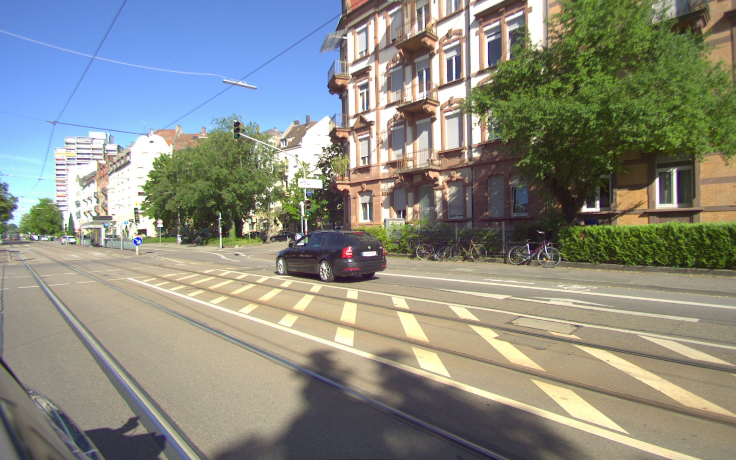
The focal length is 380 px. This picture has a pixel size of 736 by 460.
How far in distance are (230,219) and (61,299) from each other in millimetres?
30385

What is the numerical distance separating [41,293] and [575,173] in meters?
17.1

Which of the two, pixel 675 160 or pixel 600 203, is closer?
pixel 675 160

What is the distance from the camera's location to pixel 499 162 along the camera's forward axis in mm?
18682

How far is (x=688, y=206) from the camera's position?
13981 millimetres

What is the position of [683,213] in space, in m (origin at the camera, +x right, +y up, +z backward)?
(11.63, 0.55, -13.86)

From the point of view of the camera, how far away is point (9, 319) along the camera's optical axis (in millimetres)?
7511

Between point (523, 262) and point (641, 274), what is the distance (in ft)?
11.5

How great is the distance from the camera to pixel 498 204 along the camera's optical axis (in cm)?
1911

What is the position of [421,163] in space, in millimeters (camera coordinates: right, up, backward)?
(3529, 3791, -22717)

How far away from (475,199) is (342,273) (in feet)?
38.8

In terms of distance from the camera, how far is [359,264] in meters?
9.68

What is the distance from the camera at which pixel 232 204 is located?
3764 centimetres

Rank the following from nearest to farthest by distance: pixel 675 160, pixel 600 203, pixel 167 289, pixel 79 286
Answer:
pixel 167 289 < pixel 79 286 < pixel 675 160 < pixel 600 203

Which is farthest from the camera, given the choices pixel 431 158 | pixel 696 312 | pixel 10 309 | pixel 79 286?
pixel 431 158

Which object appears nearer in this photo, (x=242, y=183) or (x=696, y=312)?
(x=696, y=312)

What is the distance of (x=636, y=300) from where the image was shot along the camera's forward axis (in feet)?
24.3

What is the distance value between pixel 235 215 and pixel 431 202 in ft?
82.0

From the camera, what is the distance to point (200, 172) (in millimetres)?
35733

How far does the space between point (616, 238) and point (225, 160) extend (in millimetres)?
40669

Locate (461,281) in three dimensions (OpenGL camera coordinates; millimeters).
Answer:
(2860, -1493, -11022)

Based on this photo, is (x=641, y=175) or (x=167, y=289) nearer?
(x=167, y=289)

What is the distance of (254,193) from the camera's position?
39.0 meters
